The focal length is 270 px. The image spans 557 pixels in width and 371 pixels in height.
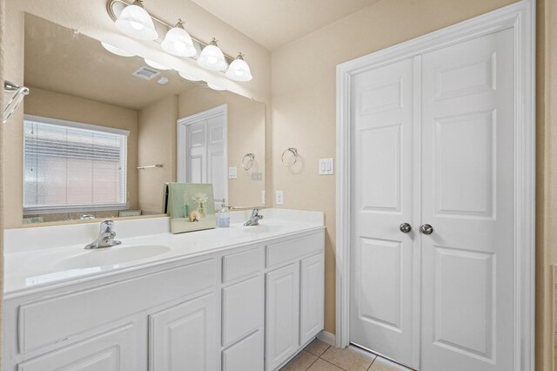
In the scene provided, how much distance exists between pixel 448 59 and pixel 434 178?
2.26 feet

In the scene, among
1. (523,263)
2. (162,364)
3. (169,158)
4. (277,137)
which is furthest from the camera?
(277,137)

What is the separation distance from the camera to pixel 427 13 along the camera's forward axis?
5.21 ft

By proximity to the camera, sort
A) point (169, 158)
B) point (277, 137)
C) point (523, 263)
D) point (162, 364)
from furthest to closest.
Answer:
point (277, 137)
point (169, 158)
point (523, 263)
point (162, 364)

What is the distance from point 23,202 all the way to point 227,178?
1138 mm

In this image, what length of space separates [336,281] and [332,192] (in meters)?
0.65

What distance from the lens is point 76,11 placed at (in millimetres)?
1271

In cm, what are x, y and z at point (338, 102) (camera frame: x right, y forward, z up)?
(43, 191, 59)

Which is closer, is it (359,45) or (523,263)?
(523,263)

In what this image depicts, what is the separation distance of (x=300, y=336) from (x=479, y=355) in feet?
3.25

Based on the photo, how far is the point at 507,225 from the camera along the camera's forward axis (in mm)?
1374

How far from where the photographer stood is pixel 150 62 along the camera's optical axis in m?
1.54

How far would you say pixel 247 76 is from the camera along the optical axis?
2.00m

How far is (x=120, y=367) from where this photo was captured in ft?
3.07

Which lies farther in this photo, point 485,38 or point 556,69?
point 485,38

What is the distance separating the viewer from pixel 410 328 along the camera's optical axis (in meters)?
1.67

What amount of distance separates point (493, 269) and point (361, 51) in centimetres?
154

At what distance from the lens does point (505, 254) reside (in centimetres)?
138

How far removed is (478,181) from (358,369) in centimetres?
133

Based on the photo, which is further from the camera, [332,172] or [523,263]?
[332,172]

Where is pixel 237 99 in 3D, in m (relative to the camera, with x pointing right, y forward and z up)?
(-0.32, 2.07, 0.67)

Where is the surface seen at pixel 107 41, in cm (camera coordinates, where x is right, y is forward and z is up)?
(-88, 137, 74)

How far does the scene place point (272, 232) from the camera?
5.26 feet
